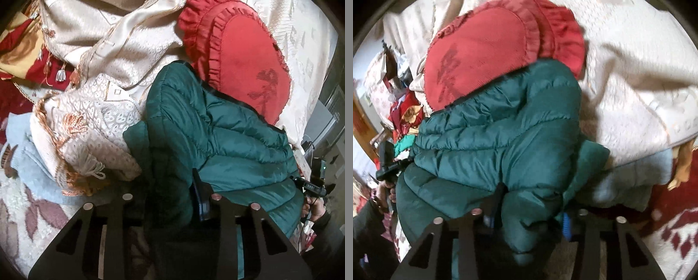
<question>Depth check: is the jacket at [504, 129] in front of the point at [518, 258] from the camera's point of view?</question>
<answer>no</answer>
<question>distance from camera to the point at [436, 162] (m)?</question>
<answer>0.163 m</answer>
<question>At what distance from the camera does the point at [537, 166] appear (m)?</question>
<answer>0.091 m</answer>
<question>How do the point at [630, 182] and the point at [554, 190] compare, which is closer to the camera?</question>
<answer>the point at [554, 190]</answer>
<question>Tell me if the point at [511, 100] is beyond 0.29 m from the camera.</question>
<answer>no</answer>
<question>depth of the point at [504, 64]
[m]</question>
<answer>0.172 m</answer>
<question>Please determine how far apart the jacket at [504, 129] and the point at [518, 258] are. [m]</question>
<answer>0.122 m</answer>
